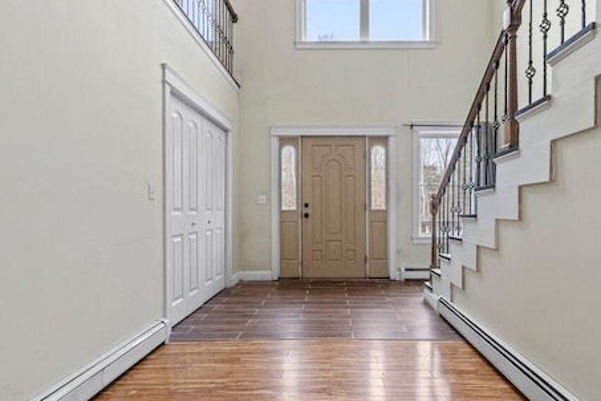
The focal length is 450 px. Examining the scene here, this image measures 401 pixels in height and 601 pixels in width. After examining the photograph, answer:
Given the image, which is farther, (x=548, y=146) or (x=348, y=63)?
(x=348, y=63)

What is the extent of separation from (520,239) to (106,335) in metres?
2.40

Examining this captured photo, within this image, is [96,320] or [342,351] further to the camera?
[342,351]

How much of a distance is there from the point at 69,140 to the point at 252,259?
408 centimetres

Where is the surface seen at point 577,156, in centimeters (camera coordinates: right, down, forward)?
(119, -19, 186)

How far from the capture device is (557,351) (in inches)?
78.6

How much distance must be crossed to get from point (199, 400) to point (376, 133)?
4.51 m

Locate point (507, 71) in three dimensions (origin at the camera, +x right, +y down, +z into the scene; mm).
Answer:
(1289, -804, 2738)

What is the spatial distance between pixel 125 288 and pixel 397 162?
4.15m

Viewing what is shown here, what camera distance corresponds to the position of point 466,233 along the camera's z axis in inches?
131

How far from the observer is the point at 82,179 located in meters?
2.41

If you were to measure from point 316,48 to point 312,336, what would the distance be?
4.16m

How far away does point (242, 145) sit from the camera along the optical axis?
622 cm

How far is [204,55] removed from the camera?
4615 mm

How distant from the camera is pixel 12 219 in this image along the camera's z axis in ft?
6.19

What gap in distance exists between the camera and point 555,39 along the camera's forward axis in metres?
4.39

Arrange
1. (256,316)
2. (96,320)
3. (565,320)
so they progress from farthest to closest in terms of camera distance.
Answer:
(256,316)
(96,320)
(565,320)

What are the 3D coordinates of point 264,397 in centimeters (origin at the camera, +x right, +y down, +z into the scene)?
(-18, 102, 233)

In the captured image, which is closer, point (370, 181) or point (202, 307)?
point (202, 307)

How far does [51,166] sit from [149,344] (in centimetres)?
148

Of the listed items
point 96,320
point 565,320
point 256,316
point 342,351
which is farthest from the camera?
point 256,316

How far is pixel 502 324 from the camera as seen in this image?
2677 millimetres

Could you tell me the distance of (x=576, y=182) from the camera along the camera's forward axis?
1872 mm
